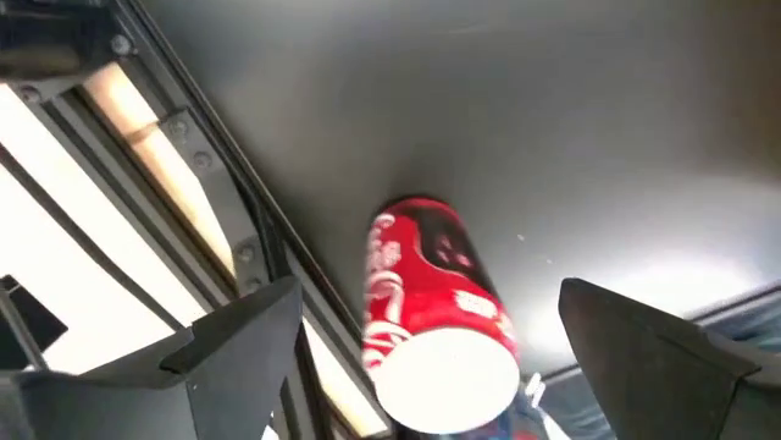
Input: Move the jaws to point at the red can at column 433, row 311: how far each way?
Output: 0.6 cm right / 3.3 cm down.
Input: By how much should the gripper move forward to bring its tips level with the red can at column 433, row 311?
Output: 4.3 cm.
